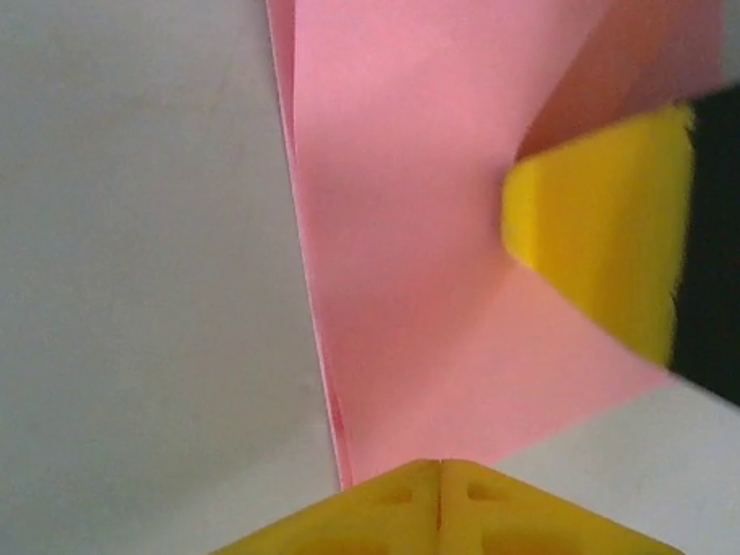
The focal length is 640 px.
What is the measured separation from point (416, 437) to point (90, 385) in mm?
55

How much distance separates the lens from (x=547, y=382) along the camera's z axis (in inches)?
5.06

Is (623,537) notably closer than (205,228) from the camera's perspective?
Yes

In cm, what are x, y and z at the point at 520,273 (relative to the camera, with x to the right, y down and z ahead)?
(2.8, -0.1, 11.8)

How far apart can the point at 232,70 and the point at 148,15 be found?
0.46 inches

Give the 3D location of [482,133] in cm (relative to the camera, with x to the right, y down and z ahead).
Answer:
(1.9, -2.4, 10.6)

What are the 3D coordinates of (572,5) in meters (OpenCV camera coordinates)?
(0.036, -0.048, 0.108)

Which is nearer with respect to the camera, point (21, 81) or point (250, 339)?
point (21, 81)

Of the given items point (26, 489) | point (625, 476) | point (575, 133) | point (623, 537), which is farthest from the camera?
point (625, 476)

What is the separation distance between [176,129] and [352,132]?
2.5cm

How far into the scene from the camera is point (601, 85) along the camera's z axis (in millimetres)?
115

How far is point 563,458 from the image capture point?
0.449 feet

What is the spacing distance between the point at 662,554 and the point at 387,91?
71 mm

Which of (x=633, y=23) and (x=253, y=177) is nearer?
(x=253, y=177)

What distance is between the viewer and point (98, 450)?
9.1 cm

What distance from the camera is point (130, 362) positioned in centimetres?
9.0

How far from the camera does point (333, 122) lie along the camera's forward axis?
9.3cm

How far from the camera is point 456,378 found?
117 millimetres

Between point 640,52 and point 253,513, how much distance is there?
10.8cm

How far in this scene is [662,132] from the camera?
76 mm

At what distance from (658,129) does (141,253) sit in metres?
0.069

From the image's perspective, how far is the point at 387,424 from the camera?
0.367ft

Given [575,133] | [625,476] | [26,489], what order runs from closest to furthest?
[26,489]
[575,133]
[625,476]
